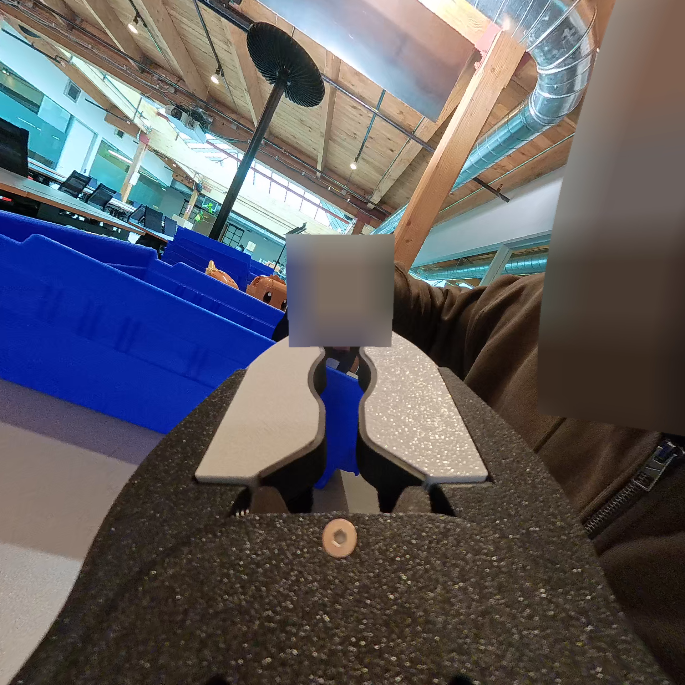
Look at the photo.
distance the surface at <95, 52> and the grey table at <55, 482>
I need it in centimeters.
752.7 centimeters
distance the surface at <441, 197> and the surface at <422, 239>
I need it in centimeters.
27.8 centimeters
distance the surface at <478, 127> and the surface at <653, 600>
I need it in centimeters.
225.8 centimeters
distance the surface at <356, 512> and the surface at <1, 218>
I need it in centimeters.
33.3 centimeters
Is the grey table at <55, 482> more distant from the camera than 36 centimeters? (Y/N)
N
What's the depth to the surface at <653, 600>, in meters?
0.185 meters
